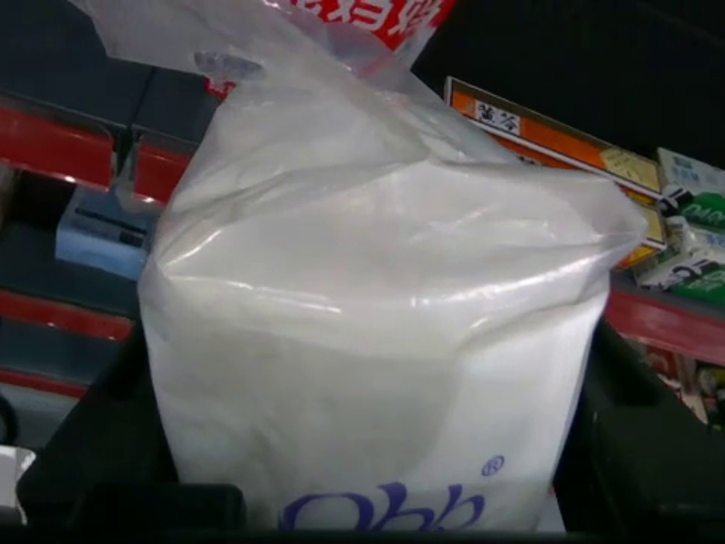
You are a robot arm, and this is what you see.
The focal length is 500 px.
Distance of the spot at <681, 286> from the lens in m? 0.415
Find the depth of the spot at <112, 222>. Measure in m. 0.648
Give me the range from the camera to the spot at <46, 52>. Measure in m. 0.300
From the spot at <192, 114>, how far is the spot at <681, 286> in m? 0.396
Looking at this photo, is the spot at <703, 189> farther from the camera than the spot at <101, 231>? Nope.
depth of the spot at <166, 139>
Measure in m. 0.307
